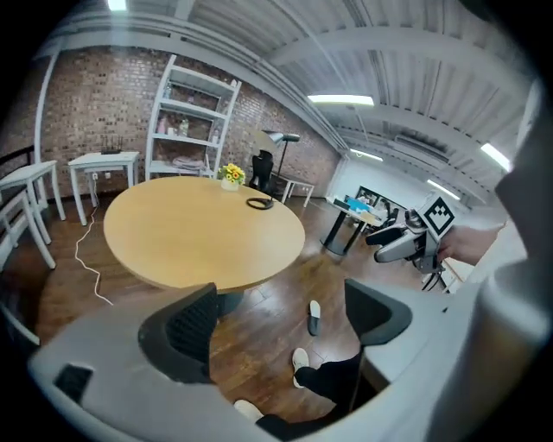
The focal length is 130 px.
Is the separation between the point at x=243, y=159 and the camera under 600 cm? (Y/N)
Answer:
Y
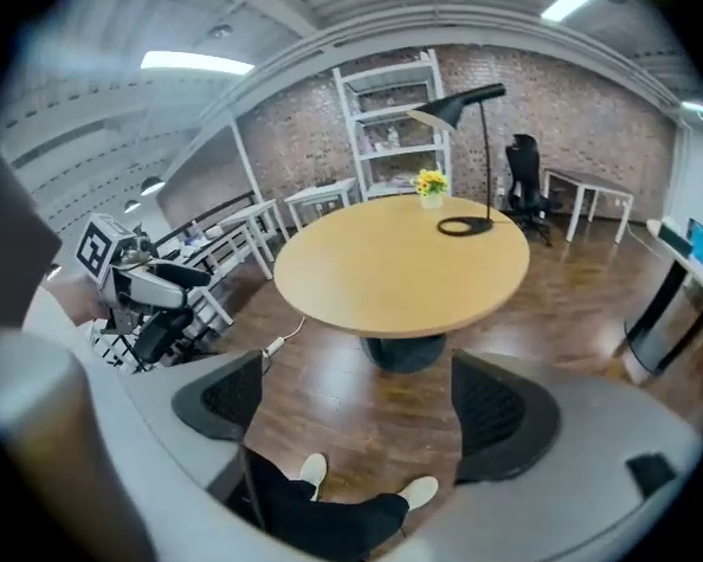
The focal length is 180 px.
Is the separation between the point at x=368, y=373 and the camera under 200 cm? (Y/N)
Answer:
Y
